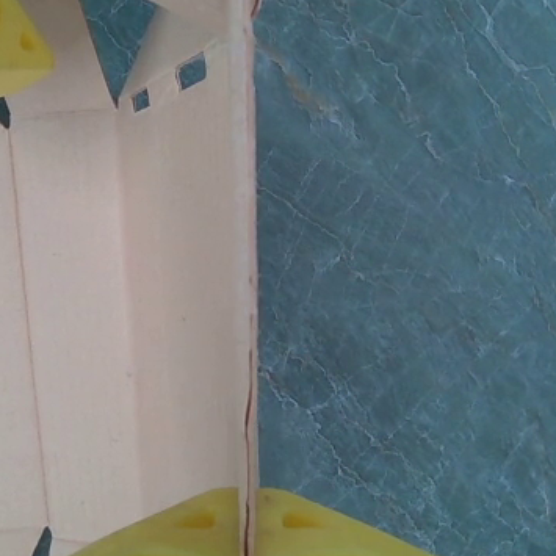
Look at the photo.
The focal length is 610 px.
Q: how much further does the gripper need to advance to be level with the paper box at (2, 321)
Answer in millimetres. Number only.
A: 110
Q: The paper box sits on which side of the fingers, left or right?
A: left
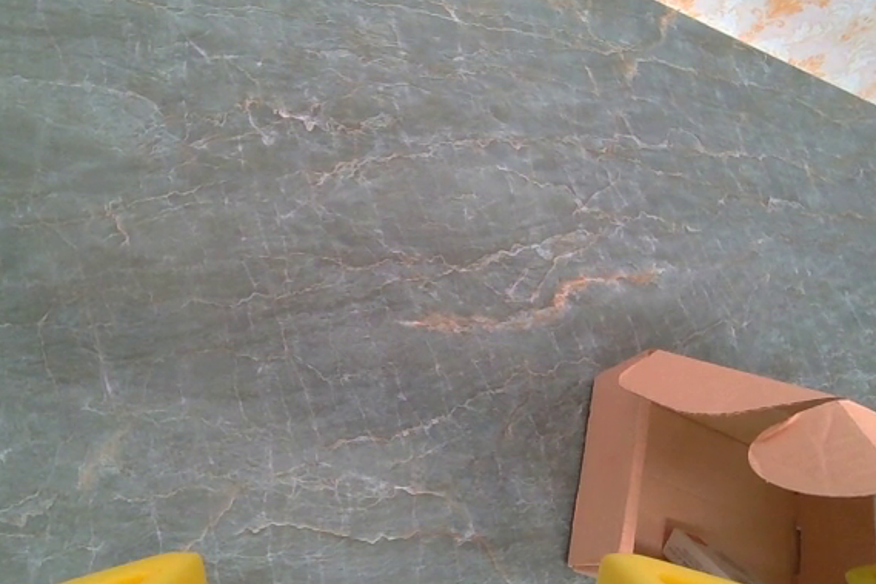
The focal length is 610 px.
Q: how much further does the gripper need to advance to be level with the paper box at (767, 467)
Answer in millimetres. Number only.
A: 105
Q: The paper box sits on which side of the fingers, left or right?
A: right
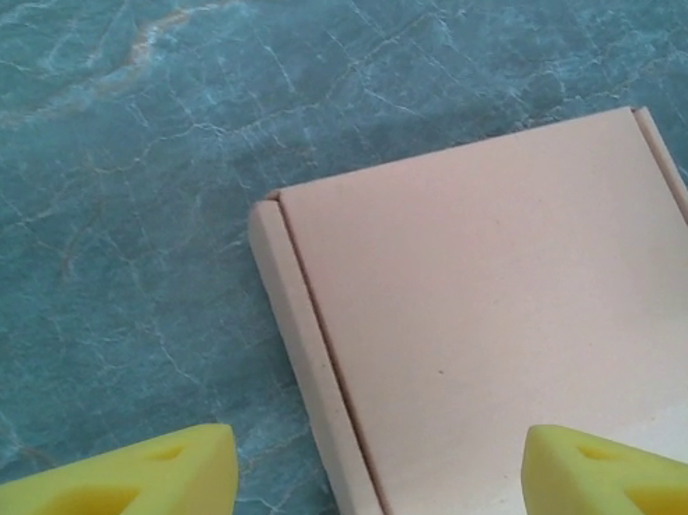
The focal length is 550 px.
Q: how much further does the gripper need to advance to be level with the box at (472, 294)
Answer in millimetres. Number only.
A: 73
Q: The box sits on which side of the fingers, left or right?
A: right
